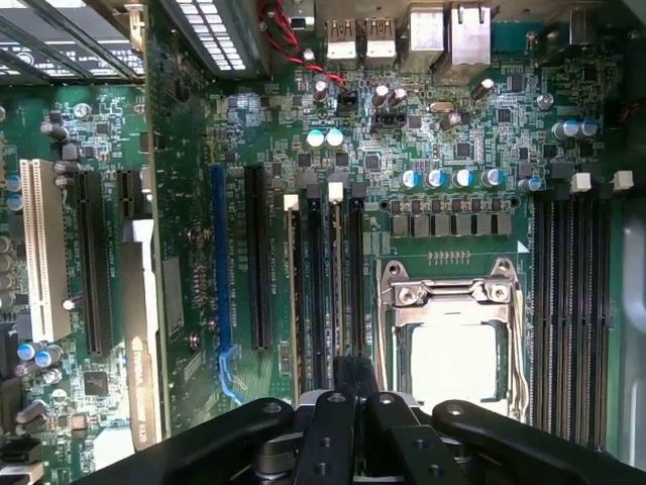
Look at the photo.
Input: Could you estimate how far the spot at 478,413 is from the camera? Measure in centimetres.
Output: 10.3 cm
Input: Could you estimate how much farther the spot at 20,178 is from the camera than the spot at 604,470? Measure in centimetres.
Output: 11.5 cm
Input: Is the spot at 483,238 more distant from the camera than 50 cm? Reply YES or NO.
Output: NO
Input: What's the as-the-crow-flies distance from the spot at 524,213 to the spot at 478,413? Measure in centimetres.
Output: 13.0 cm
Input: What is the distance between the camera and the spot at 198,291? Measure in centimetres.
Output: 16.2 cm
